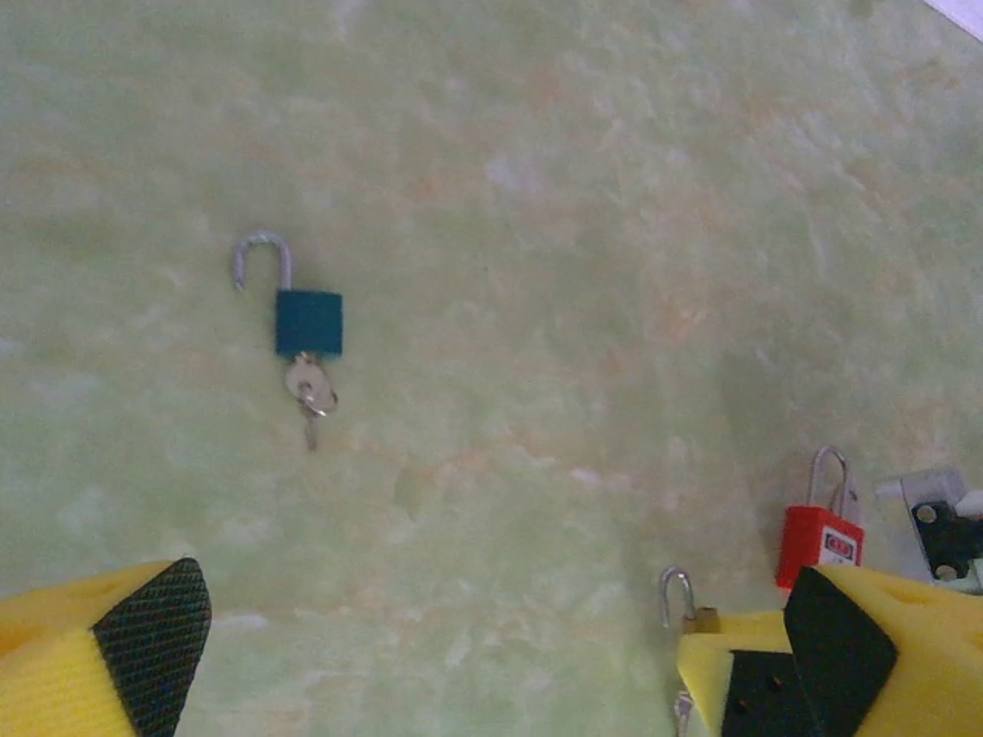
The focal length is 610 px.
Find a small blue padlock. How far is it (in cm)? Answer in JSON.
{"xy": [309, 315], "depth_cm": 22.8}
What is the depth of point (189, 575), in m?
0.089
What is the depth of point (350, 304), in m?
0.246
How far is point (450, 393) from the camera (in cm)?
25.8
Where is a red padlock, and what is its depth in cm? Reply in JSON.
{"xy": [817, 538], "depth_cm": 31.2}
